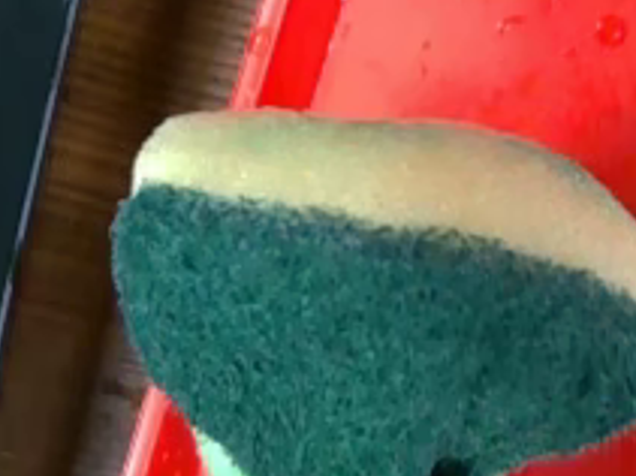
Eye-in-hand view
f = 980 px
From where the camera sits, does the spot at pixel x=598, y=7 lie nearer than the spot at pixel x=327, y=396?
no

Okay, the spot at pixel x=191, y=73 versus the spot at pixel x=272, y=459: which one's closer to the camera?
the spot at pixel x=272, y=459

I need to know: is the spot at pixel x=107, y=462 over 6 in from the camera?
yes

